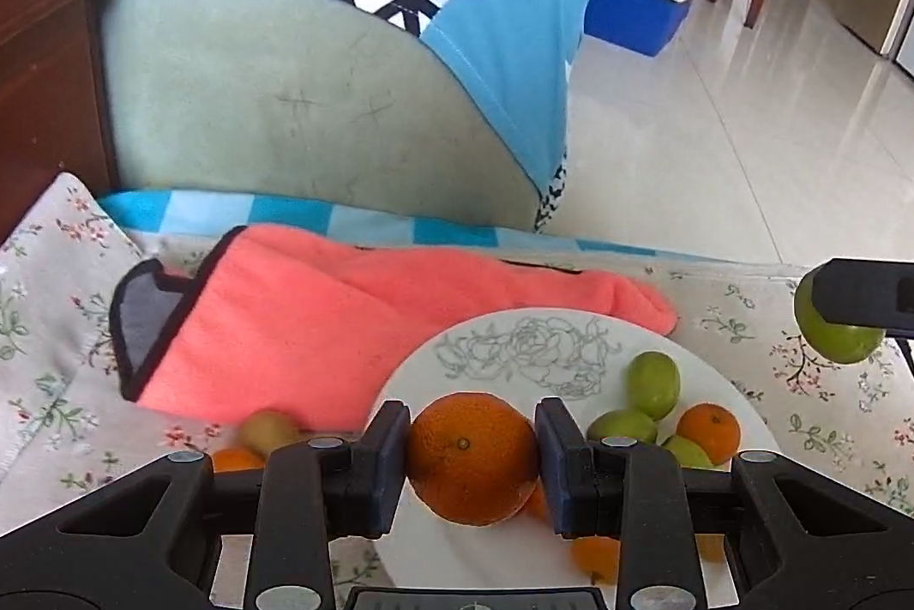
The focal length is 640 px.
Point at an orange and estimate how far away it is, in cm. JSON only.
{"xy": [469, 452], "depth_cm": 13.5}
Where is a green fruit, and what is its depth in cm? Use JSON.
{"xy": [841, 343], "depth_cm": 16.7}
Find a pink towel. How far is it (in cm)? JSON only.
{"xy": [303, 324], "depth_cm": 29.6}
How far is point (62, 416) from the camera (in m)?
0.26
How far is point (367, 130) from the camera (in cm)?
40.4
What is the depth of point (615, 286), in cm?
36.6
